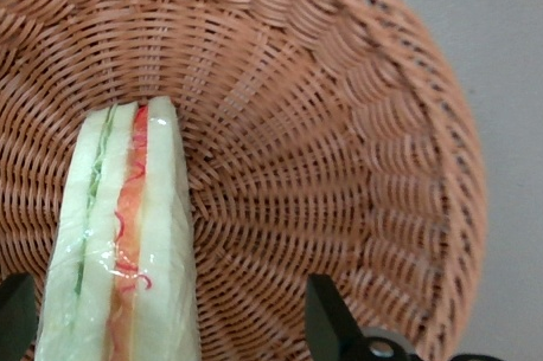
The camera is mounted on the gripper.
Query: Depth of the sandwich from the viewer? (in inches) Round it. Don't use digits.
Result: Seven inches.
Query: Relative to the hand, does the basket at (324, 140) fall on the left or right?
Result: Right.
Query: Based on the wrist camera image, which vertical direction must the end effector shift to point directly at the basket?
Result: Up.
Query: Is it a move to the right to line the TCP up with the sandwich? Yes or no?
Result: No.
